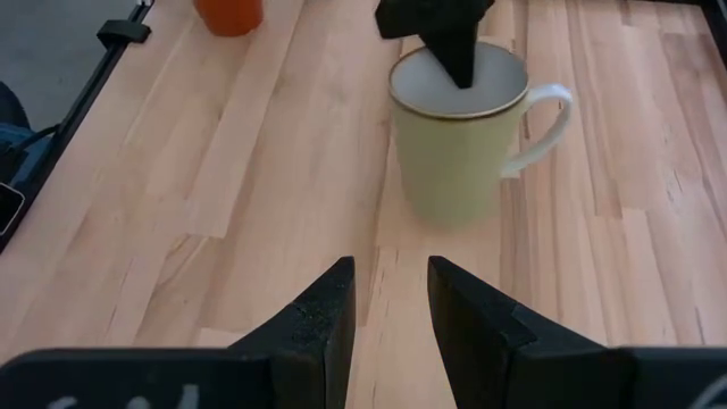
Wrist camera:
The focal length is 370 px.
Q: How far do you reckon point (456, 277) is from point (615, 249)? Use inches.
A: approximately 12.9 in
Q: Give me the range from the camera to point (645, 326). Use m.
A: approximately 0.308 m
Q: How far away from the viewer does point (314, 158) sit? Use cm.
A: approximately 38.0 cm
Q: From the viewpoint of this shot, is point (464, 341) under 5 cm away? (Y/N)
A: N
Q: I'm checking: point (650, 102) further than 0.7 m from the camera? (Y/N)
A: N
